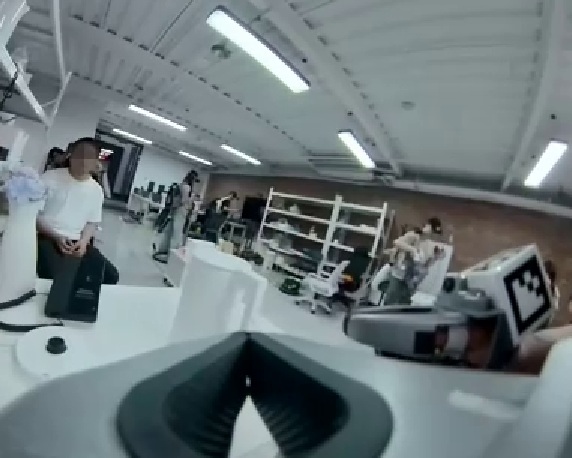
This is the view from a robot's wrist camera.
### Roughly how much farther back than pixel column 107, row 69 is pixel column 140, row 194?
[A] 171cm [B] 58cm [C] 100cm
A

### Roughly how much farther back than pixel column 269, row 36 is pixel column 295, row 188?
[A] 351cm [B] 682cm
A

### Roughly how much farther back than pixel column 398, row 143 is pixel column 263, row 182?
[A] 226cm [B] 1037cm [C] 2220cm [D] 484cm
A

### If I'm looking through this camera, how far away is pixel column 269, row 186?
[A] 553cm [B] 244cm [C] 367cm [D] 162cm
A

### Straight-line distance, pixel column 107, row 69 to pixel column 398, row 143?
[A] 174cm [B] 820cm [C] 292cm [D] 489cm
D

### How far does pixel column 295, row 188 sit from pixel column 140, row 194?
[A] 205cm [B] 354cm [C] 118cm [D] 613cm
B

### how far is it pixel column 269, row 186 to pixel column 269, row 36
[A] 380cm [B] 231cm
A

